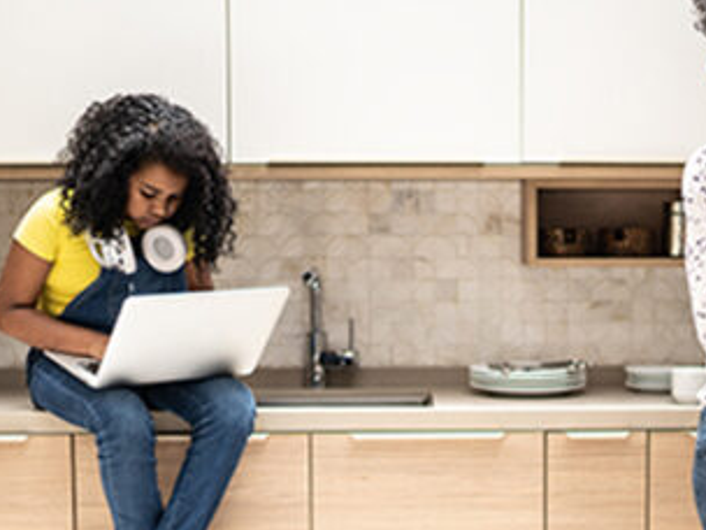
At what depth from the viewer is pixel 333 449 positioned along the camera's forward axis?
2.44 metres

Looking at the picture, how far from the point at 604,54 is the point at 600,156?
241 mm

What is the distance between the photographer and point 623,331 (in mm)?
2961

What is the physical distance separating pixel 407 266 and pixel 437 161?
44cm

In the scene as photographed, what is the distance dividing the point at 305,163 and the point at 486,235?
1.97ft

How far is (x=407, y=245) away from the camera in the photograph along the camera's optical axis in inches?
117

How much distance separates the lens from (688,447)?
240 centimetres

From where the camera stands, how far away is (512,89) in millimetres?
2595

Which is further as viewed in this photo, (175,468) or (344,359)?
(344,359)

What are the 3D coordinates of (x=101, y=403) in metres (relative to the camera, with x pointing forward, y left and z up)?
(2.31, 0.52, -0.29)

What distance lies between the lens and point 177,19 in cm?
262

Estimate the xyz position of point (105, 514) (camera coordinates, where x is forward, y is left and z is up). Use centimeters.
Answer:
(245, 54, -55)

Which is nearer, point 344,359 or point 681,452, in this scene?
point 681,452

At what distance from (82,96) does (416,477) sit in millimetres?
1175

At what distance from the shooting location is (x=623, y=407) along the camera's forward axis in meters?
2.43

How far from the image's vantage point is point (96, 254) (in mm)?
2364

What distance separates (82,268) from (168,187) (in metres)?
0.28

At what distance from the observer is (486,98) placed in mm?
2601

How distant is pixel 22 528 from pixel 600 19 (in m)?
1.76

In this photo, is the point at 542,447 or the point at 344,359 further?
the point at 344,359

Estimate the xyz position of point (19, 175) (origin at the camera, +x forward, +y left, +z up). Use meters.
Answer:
(2.64, 0.78, 0.21)
